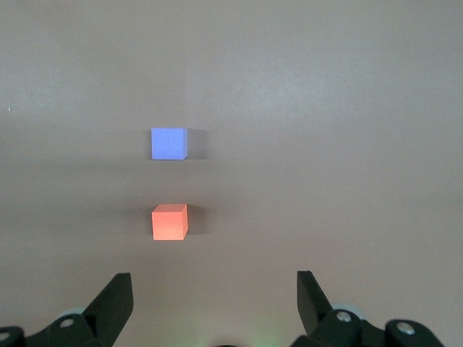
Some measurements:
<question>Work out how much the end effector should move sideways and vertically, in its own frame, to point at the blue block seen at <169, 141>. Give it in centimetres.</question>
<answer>left by 10.8 cm, then up by 8.0 cm</answer>
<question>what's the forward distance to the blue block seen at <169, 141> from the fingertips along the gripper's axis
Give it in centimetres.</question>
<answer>about 38.6 cm</answer>
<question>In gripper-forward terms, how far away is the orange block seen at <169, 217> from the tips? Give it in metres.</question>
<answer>about 0.397 m</answer>
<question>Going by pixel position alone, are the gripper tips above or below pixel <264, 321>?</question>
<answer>above</answer>
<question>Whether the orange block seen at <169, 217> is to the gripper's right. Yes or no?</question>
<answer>no</answer>
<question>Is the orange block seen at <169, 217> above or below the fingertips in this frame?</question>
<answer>above</answer>
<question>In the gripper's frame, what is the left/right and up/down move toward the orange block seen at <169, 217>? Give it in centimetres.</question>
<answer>left by 11.4 cm, then down by 7.3 cm</answer>
